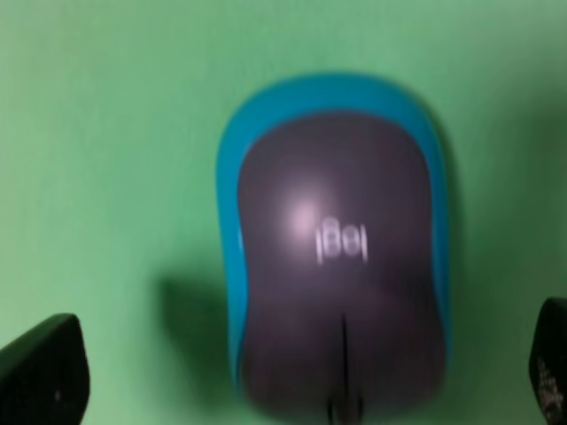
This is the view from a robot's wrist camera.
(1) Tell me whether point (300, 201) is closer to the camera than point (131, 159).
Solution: Yes
